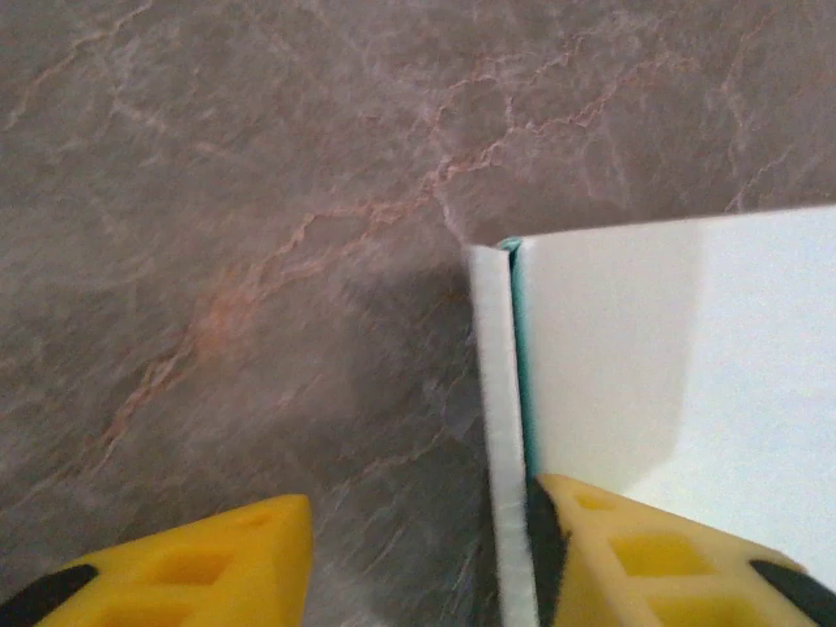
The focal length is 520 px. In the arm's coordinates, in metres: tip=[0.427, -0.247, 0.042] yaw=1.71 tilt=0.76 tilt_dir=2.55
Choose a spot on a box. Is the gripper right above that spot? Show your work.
Box: pixel (657, 358)
Going straight down, the gripper lands at: (357, 477)
Offset right in the image ≈ 0.052 m
Offset up in the image ≈ 0.026 m
Image right, in the arm's axes = (cos(yaw), sin(yaw)) = (cos(1.71), sin(1.71)) = (-0.139, 0.990)
Image up, in the arm's axes = (-sin(yaw), cos(yaw)) = (-0.990, -0.139)
Move = offset right * image right + offset up * image up = 0.052 * (-0.139, 0.990) + 0.026 * (-0.990, -0.139) = (-0.033, 0.048) m
Goal = tip + move = (0.427, -0.247) + (-0.033, 0.048) = (0.394, -0.199) m
Length of the move = sqrt((-0.033)^2 + 0.048^2) = 0.058 m
Lined up (within 0.02 m)? 0.058 >= 0.02, so no
